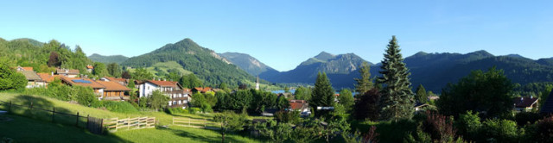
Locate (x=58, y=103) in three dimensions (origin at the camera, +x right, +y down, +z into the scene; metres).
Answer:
(-29.63, 4.40, 38.81)

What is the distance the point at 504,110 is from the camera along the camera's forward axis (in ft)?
101

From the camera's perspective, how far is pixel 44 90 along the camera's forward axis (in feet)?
162

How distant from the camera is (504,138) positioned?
1795 cm

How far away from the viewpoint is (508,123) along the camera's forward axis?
18094 millimetres

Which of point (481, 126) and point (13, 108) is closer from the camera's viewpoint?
point (481, 126)

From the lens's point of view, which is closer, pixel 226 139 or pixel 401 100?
pixel 226 139

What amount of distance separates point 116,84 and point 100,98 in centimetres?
977

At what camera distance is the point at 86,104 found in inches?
2044

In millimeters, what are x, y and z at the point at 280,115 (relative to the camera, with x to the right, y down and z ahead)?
(487, 5571, 35781)

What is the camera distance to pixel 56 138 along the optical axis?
1786 centimetres

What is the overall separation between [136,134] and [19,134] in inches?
335

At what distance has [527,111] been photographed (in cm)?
2683

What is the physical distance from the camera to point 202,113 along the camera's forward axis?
76.2 meters

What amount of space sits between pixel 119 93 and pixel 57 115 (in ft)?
160

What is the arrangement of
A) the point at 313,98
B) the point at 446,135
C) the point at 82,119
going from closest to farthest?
the point at 446,135 < the point at 82,119 < the point at 313,98

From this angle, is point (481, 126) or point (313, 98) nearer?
point (481, 126)

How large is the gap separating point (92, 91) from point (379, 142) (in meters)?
51.5

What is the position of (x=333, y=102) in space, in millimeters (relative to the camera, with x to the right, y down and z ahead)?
(13552, 7552, 68438)

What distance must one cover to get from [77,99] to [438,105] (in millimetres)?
57818

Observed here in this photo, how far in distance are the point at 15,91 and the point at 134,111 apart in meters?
17.1

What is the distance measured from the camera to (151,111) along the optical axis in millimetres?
63750

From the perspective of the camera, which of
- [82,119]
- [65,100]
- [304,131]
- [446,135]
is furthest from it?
[65,100]
